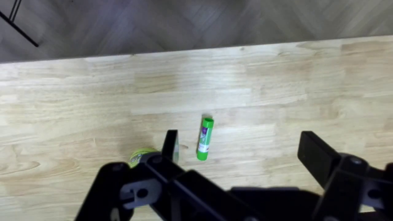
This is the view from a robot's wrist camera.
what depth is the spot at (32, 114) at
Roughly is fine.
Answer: The distance between the camera and the spot at (32, 114) comes out to 51cm.
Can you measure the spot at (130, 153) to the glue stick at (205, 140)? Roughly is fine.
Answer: The distance of the spot at (130, 153) from the glue stick at (205, 140) is about 19cm.
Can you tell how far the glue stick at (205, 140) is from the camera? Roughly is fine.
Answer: The glue stick at (205, 140) sits 53cm from the camera.
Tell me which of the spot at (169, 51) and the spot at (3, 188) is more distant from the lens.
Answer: Of the spot at (169, 51) and the spot at (3, 188), the camera is farther from the spot at (3, 188).
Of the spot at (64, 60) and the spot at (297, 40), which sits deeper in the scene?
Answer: Comparing how far the spot at (64, 60) and the spot at (297, 40) are from the camera, the farther is the spot at (297, 40).
